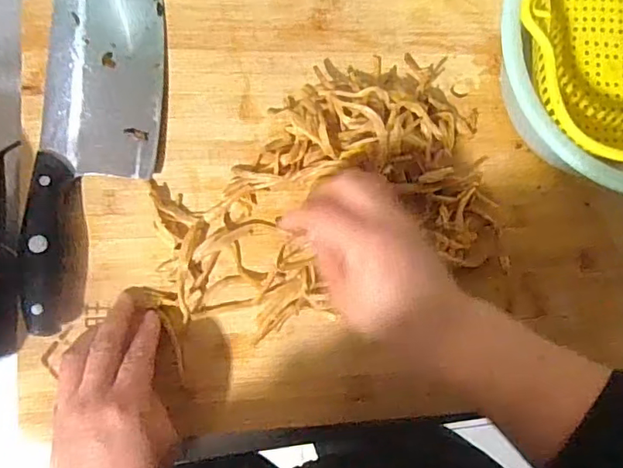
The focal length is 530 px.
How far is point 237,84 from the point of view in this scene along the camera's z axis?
427 millimetres

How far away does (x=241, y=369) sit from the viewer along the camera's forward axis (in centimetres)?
40.4

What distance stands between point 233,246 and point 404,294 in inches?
6.20

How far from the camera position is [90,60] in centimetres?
41.8

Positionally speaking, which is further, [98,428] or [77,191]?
[77,191]

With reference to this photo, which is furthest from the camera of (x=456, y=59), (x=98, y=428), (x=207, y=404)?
(x=456, y=59)

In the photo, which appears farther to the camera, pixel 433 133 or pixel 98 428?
pixel 433 133

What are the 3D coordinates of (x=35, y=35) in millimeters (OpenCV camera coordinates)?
(-213, -154, 426)

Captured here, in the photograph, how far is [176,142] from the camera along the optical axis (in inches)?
16.58

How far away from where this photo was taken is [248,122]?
0.425 metres

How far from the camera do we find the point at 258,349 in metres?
0.404

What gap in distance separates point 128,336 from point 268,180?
150mm

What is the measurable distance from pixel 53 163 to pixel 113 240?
0.069 meters

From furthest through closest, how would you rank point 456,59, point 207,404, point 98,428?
point 456,59
point 207,404
point 98,428

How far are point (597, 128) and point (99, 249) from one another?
0.397 metres

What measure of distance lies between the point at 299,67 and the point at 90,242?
21.3 cm

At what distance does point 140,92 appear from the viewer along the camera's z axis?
418 mm

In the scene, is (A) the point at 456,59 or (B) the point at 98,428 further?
(A) the point at 456,59

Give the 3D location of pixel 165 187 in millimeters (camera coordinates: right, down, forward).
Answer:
(-112, -35, 415)

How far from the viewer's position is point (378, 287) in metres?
0.309

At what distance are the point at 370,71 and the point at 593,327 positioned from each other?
0.281m

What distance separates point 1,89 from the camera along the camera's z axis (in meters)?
0.466

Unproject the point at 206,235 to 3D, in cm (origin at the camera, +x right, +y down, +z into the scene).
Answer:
(-8.0, 0.1, 41.0)
